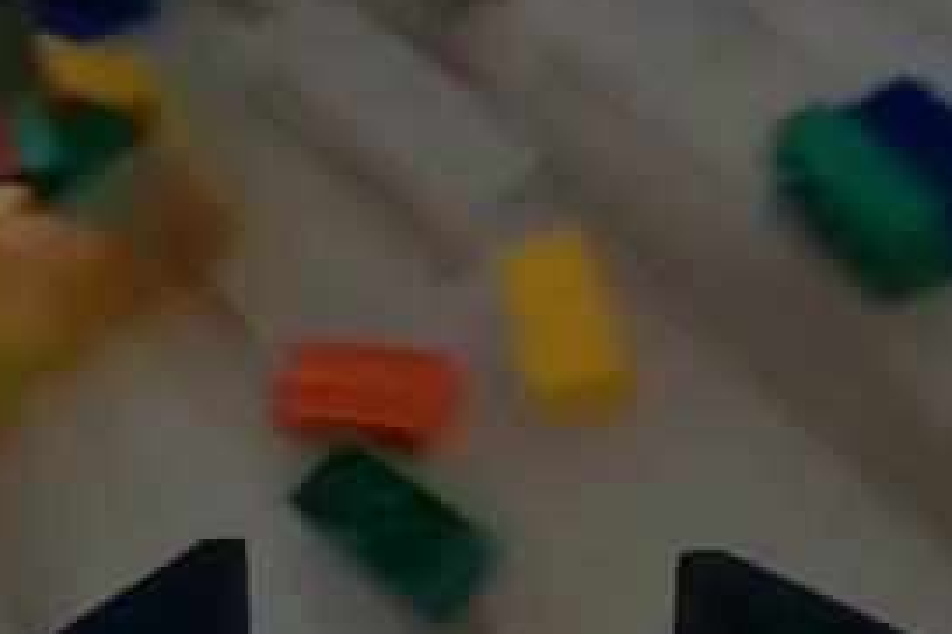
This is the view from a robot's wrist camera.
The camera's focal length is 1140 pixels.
**Question:** Suppose the camera were aimed squarely at the yellow block @ [572, 355]. Which way, left or right, should it pan to center the green brick @ [859, 194]?
**Answer:** right

**Question:** If the photo were rotated 180 degrees, would the green brick @ [859, 194] be to the left or right of the yellow block @ [572, 355]?
**Answer:** left

